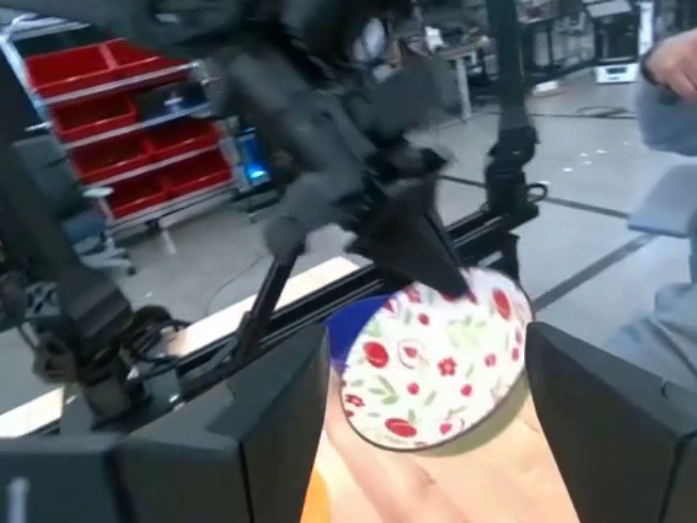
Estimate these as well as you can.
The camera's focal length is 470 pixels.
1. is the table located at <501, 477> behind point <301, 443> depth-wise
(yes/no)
yes
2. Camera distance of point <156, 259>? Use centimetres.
From where the picture was taken, point <156, 259> is about 355.1 cm away.
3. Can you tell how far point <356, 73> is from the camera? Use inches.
The distance between the lens and point <356, 73> is 11.1 in.
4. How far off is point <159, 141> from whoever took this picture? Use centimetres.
The range from the camera to point <159, 141> is 402.8 cm.
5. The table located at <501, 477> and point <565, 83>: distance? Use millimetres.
The Euclidean distance from the table located at <501, 477> to point <565, 83> measures 5810 mm.
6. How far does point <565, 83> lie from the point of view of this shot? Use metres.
Point <565, 83> lies at roughly 5.177 m from the camera.
